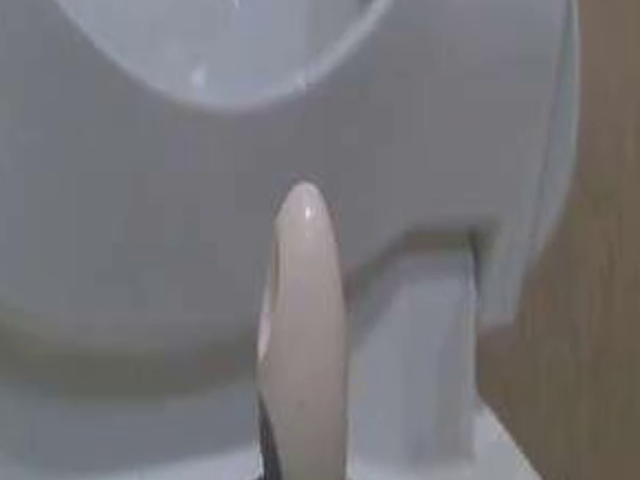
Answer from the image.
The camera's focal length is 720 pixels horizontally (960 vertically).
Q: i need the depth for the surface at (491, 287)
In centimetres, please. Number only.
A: 36
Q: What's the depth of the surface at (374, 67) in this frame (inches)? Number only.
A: 12
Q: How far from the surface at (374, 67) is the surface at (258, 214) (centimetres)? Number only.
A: 7
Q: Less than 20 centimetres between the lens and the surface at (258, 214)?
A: No.
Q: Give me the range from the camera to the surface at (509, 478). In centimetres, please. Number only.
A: 37
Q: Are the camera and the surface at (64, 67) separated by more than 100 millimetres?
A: Yes.
